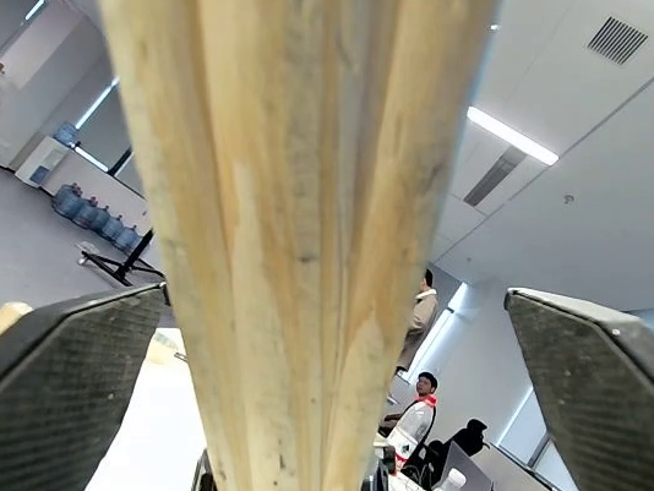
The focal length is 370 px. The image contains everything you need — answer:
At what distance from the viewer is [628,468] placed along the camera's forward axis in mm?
50

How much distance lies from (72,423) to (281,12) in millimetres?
70

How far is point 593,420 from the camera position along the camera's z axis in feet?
0.192

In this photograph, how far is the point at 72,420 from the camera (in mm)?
63

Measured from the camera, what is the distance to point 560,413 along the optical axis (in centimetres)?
7.1

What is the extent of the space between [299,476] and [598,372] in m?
0.069

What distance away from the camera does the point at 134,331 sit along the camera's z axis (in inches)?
3.33

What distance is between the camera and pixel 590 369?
6.1 centimetres

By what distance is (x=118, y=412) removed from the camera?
0.079 meters

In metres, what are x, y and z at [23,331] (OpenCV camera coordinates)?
(-0.048, 0.014, 0.060)

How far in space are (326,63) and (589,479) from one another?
7.8cm

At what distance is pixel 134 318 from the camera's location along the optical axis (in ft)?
0.283

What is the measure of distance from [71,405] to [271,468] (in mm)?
43

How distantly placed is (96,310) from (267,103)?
0.198ft

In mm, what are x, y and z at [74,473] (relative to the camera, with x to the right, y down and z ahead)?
(-44, 40, 64)

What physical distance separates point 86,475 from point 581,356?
9.6cm

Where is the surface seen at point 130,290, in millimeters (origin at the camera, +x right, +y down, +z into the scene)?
(-47, 11, 91)

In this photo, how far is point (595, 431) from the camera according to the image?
58 millimetres
